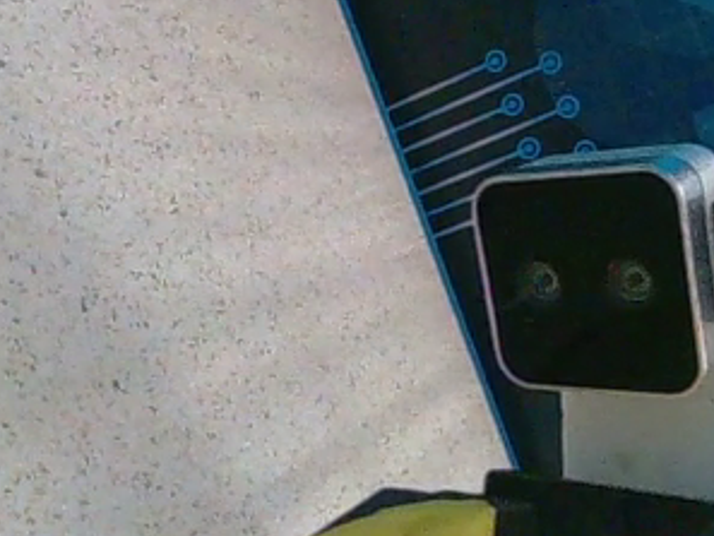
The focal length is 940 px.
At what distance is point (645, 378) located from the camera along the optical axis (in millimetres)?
165

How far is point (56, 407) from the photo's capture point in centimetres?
32.3

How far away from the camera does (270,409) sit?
1.443ft

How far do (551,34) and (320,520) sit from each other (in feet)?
1.41

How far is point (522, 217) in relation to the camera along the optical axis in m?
0.17

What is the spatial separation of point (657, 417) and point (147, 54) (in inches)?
13.36

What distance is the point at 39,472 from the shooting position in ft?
1.01

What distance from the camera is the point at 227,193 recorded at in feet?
1.55

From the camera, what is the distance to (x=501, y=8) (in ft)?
2.37

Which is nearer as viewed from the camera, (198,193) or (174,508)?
(174,508)

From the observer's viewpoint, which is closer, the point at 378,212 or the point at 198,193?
the point at 198,193

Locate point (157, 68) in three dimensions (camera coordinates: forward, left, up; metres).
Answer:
(0.455, 0.097, 0.097)

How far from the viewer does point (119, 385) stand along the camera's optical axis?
13.95 inches

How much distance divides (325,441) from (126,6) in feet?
0.77

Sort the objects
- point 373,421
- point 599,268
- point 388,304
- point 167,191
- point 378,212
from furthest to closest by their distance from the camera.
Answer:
1. point 378,212
2. point 388,304
3. point 373,421
4. point 167,191
5. point 599,268

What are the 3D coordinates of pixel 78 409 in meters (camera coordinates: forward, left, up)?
(0.331, 0.097, -0.049)

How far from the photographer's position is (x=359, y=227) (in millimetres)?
607

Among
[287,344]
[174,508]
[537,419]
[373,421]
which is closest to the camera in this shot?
[174,508]

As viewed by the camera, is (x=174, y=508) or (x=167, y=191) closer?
(x=174, y=508)

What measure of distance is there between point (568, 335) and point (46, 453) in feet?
0.67

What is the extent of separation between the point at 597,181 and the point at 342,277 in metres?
0.40

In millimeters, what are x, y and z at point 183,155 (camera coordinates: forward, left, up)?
(451, 83, 54)

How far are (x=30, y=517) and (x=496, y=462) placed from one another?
43.5cm
